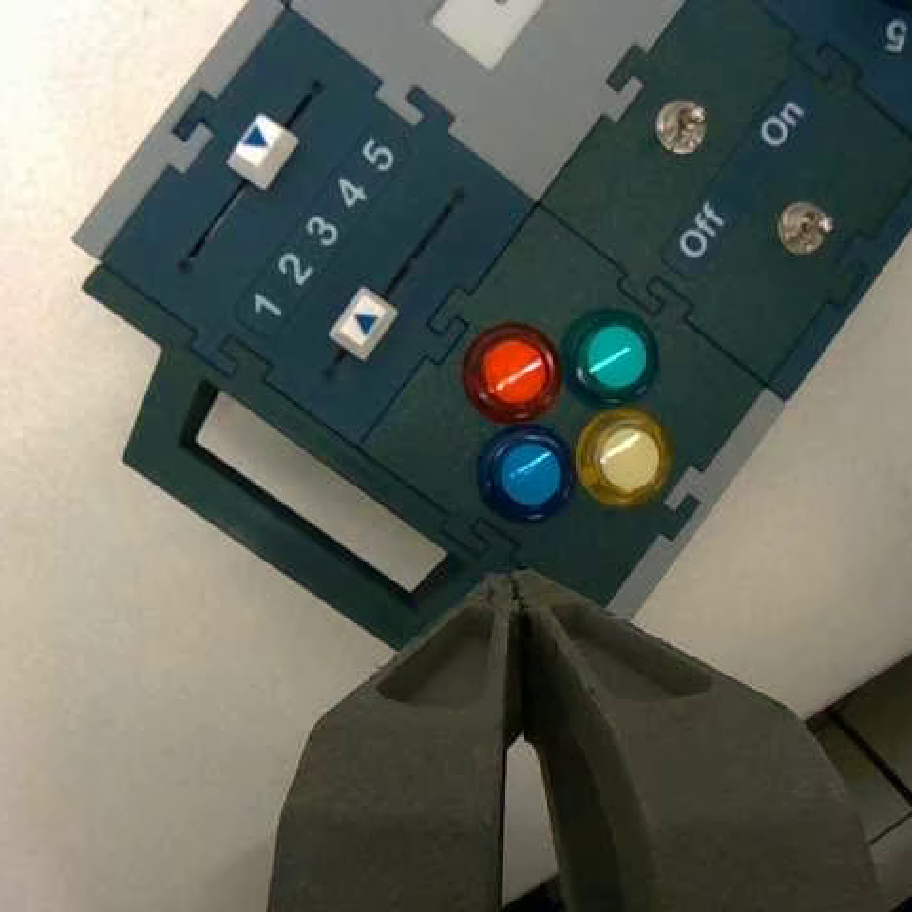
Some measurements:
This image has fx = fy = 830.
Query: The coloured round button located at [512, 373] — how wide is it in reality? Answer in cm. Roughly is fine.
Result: 3
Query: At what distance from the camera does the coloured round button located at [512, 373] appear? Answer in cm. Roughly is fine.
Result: 26
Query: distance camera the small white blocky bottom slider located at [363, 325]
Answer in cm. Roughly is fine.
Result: 26
